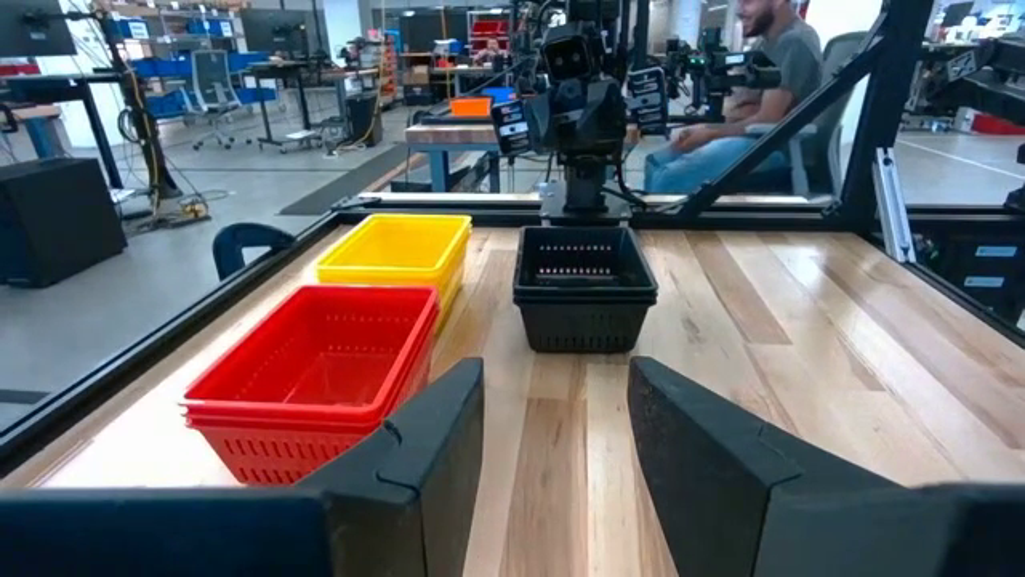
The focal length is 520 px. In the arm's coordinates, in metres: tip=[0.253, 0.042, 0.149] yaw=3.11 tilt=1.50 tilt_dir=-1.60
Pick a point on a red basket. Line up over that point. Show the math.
Red basket: at (297, 393)
Spot straight below the gripper: below the picture
Error right in the picture ≈ -0.174 m
Error up in the picture ≈ 0.219 m
Picture right, in the arm's axes = (cos(yaw), sin(yaw)) = (cos(3.11), sin(3.11)) = (-1.000, 0.032)
Picture up, in the arm's axes = (-sin(yaw), cos(yaw)) = (-0.032, -1.000)
Move = error right × picture right + error up × picture up = -0.174 × (-1.000, 0.032) + 0.219 × (-0.032, -1.000) = (0.167, -0.225) m
Goal = tip + move = (0.253, 0.042) + (0.167, -0.225) = (0.420, -0.183) m
Length of the move = √(0.167² + (-0.225)²) = 0.280 m
Lined up already (within 0.02 m)? 0.280 ≥ 0.02, so no
